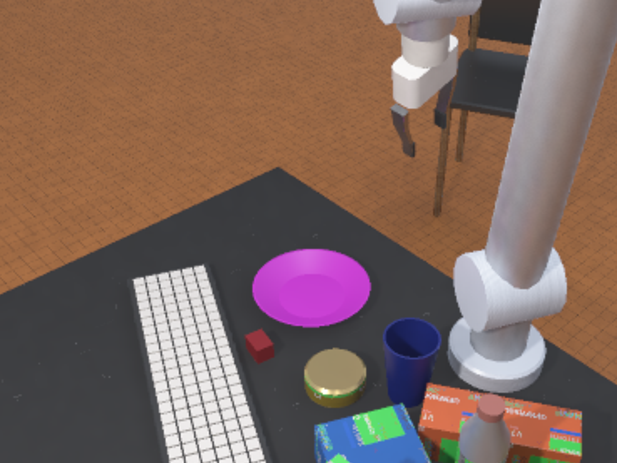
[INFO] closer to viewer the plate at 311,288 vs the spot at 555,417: the spot at 555,417
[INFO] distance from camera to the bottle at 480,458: 0.824 m
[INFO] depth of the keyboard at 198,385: 1.059 m
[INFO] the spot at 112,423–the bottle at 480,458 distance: 0.491 m
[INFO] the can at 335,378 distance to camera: 1.032 m
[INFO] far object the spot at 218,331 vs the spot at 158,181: the spot at 158,181
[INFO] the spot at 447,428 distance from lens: 0.921 m
